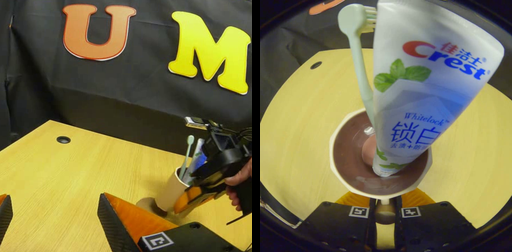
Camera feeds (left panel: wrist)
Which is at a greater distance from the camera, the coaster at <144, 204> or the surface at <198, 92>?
surface at <198, 92>

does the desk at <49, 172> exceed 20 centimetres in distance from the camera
yes

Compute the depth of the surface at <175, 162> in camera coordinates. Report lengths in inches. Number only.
25.0

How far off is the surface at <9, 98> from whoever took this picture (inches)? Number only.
25.2

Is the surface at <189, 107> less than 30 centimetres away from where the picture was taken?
no

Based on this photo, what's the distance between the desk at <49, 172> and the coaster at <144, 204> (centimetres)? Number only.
26.4

